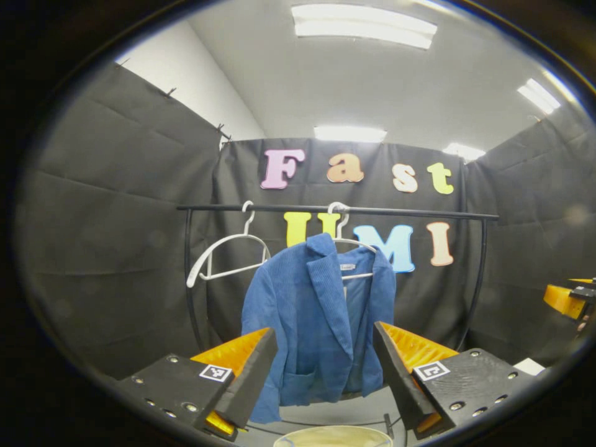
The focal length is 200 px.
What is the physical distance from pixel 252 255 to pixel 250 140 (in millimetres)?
985

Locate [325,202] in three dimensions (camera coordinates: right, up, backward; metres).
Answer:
(0.175, 0.152, -1.256)

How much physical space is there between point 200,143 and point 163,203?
0.602m

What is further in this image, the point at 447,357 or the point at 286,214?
the point at 286,214

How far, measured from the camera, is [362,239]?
3.734 feet

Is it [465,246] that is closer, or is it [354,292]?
[354,292]

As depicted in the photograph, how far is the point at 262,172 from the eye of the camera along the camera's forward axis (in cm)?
132.7

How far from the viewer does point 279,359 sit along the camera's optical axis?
1.106 ft

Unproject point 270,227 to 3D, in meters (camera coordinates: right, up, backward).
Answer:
(-0.172, -0.028, -1.221)

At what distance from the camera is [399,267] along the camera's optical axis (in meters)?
0.892

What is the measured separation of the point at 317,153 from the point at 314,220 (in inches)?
22.46

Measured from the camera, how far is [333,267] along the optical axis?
0.378 m

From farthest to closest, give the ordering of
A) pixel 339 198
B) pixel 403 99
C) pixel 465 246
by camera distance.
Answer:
pixel 403 99 → pixel 339 198 → pixel 465 246

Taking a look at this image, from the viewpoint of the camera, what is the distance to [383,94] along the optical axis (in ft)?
6.067

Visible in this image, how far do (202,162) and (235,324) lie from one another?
1.247 metres

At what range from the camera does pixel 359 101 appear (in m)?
2.115

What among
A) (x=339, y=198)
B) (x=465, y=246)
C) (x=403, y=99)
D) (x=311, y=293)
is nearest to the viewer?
(x=311, y=293)

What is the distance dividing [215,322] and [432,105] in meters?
3.468

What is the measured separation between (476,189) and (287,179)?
1298 mm

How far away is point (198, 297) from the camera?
1.047 m

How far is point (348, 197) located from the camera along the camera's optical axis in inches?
49.25

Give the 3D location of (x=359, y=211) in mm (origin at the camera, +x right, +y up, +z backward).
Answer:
(151, 34, -469)

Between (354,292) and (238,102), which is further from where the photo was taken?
(238,102)
